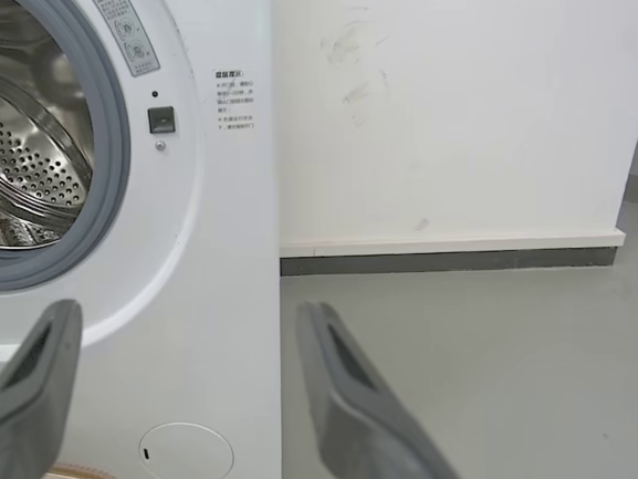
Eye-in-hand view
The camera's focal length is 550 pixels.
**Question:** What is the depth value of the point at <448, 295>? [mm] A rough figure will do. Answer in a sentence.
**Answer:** Its depth is about 1131 mm.

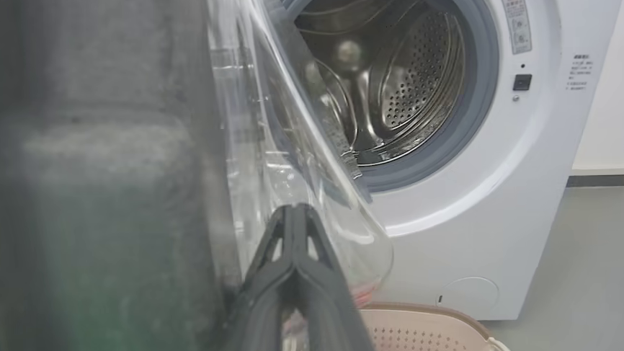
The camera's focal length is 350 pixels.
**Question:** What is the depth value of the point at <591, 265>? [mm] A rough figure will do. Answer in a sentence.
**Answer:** Its depth is about 852 mm.

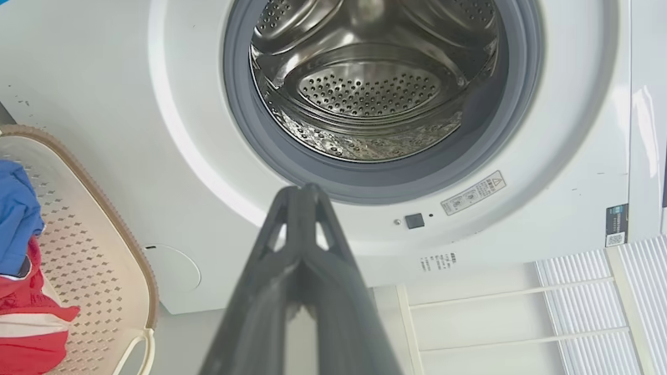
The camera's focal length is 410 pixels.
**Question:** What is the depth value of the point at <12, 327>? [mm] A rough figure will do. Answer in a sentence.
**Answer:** Its depth is about 424 mm.

